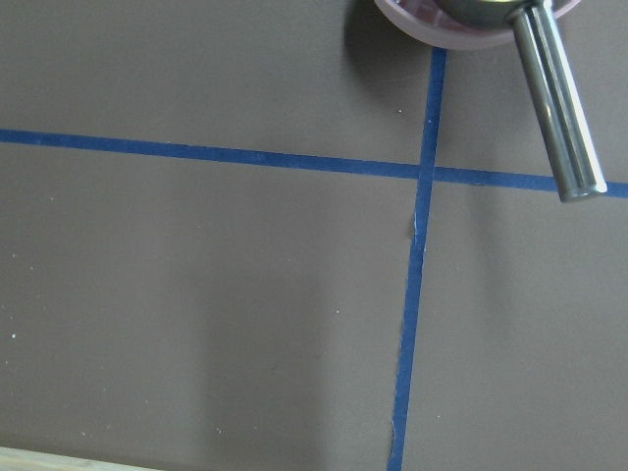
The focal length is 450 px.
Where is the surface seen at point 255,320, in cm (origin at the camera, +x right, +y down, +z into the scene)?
(-4.3, 6.3, 32.9)

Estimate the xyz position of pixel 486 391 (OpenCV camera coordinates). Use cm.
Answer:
(11.9, 10.9, 31.5)

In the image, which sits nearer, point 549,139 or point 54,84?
point 549,139

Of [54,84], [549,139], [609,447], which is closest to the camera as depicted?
[549,139]

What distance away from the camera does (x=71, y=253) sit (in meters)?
0.34

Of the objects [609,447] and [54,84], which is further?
[54,84]

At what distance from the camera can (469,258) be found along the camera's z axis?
31.6 cm

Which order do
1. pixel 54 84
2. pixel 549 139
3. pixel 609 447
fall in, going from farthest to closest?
pixel 54 84, pixel 609 447, pixel 549 139

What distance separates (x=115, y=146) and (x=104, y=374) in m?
0.17

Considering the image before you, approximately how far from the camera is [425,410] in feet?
1.05

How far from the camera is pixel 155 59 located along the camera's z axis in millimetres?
333

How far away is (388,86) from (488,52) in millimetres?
72

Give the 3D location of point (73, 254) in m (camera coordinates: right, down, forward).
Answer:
(-0.182, 0.016, 0.341)

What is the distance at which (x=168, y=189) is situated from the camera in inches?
13.15

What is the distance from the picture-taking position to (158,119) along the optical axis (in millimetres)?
334

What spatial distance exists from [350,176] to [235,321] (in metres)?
0.13

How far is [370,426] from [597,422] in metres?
0.15

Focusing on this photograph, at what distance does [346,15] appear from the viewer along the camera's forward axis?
1.054ft

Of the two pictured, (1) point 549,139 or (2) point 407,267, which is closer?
(1) point 549,139

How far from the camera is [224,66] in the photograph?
329 millimetres

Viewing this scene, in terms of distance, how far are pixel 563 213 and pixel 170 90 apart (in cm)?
29.2

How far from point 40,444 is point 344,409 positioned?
235 mm

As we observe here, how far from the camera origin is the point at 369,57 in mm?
320
